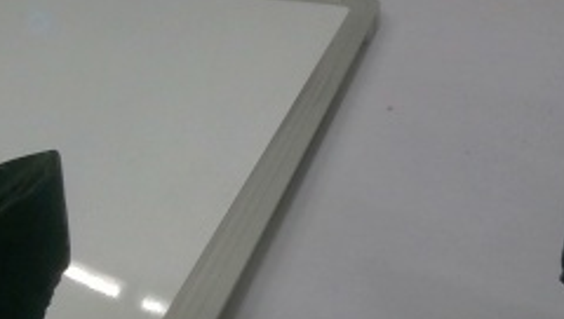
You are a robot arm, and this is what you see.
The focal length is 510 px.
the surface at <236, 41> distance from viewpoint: 291 millimetres
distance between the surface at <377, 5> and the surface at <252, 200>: 167 millimetres
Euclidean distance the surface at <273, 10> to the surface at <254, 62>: 57 millimetres
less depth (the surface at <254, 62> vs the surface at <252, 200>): The surface at <252, 200>
